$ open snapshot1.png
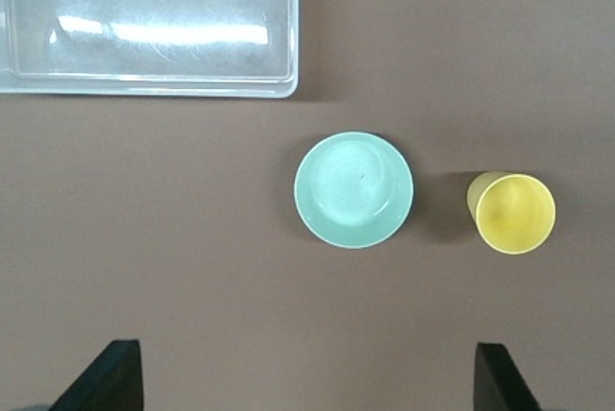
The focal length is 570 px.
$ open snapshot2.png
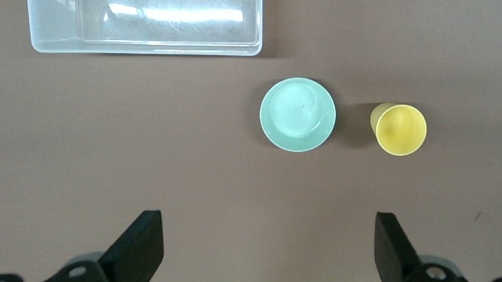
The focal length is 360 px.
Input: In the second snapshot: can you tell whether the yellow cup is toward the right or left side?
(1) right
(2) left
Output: 1
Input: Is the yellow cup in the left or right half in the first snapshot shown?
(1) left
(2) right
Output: 2
